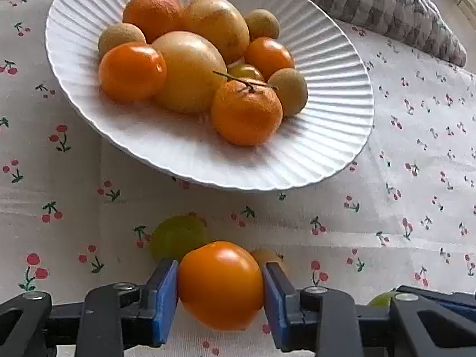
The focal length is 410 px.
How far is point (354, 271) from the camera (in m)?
0.232
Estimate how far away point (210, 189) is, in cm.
23.1
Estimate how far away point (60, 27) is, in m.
0.208
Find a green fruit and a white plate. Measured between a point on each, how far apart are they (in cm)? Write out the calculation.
Green fruit: pixel (174, 237), depth: about 18.7 cm
White plate: pixel (319, 142), depth: about 23.2 cm
Difference in the image plane: about 9.1 cm
Depth difference = 23.2 - 18.7 = 4.5 cm
Total distance = sqrt(difference in the image plane^2 + depth difference^2) = sqrt(9.1^2 + 4.5^2) = 10.2 cm
